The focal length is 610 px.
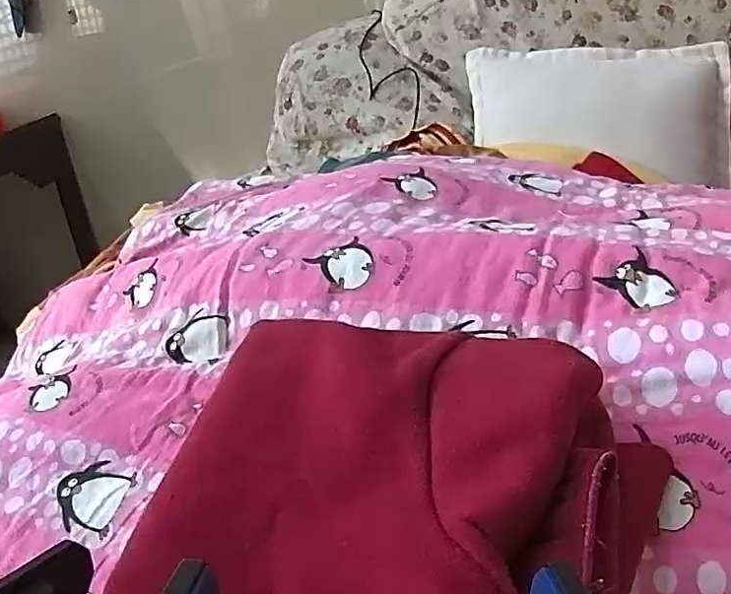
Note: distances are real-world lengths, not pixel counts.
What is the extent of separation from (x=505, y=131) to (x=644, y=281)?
571 millimetres

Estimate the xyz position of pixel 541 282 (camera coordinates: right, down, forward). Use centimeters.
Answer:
(10.4, -1.1, 35.1)

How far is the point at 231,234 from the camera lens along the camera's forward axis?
505 mm

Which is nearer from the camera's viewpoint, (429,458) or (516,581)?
(516,581)

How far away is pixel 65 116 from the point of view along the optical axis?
1.735 metres

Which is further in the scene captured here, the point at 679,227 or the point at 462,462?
the point at 679,227

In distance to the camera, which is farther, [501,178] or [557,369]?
[501,178]

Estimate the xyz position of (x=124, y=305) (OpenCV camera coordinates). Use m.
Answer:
(-0.204, 0.002, 0.491)

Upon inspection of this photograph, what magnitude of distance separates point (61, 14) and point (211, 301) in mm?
1662

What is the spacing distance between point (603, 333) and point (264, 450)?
193 millimetres

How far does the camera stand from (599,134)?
0.770 meters

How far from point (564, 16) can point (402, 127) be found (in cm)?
33.4

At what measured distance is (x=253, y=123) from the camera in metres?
1.507

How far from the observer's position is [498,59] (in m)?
0.905

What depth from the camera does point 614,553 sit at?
0.531 ft

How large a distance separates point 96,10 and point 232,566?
179.0 centimetres

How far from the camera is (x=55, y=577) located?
0.143 m

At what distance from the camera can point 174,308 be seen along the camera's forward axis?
435mm

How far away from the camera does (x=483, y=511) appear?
6.63 inches

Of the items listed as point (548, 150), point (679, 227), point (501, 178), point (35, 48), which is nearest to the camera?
point (679, 227)

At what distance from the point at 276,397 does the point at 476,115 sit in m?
0.754

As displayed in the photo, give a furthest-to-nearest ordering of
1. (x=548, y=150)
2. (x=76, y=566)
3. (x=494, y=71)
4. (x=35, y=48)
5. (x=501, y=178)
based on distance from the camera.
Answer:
(x=35, y=48)
(x=494, y=71)
(x=548, y=150)
(x=501, y=178)
(x=76, y=566)

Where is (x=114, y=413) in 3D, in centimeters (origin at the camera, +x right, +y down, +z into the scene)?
(-16.0, 6.9, 35.8)
